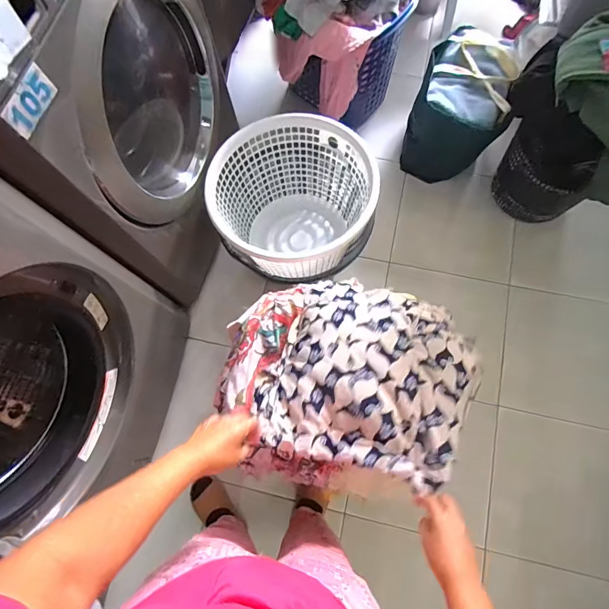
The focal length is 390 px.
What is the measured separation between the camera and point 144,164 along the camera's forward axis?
3.294ft

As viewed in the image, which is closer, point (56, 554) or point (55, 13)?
point (56, 554)

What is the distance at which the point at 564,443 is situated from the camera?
110.4 cm

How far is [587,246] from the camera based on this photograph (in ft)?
4.190

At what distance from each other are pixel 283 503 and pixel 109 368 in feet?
2.010

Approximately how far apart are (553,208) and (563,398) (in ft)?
1.885

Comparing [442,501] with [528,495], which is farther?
[528,495]

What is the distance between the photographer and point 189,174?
1050 mm

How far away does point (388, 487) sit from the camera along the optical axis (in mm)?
729

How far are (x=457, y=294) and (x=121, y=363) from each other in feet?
3.316

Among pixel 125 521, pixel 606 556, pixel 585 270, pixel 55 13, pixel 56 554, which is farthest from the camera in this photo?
pixel 585 270

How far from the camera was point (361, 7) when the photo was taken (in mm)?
1049

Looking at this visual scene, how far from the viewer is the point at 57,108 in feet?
1.892

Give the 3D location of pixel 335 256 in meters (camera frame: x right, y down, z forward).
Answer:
(0.089, -0.138, 1.114)

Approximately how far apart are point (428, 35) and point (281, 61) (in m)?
0.886

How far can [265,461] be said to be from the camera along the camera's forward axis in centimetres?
75.7

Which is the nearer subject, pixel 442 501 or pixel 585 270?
pixel 442 501

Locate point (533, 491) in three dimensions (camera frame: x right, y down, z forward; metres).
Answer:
(0.647, 0.528, 1.093)

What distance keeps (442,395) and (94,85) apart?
0.787 meters

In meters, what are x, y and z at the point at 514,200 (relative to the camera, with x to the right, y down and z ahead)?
(0.674, -0.335, 1.243)

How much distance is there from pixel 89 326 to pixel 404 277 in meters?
0.923

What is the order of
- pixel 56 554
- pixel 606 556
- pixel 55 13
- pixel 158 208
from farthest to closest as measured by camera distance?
pixel 606 556
pixel 158 208
pixel 55 13
pixel 56 554

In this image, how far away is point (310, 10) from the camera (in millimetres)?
1030
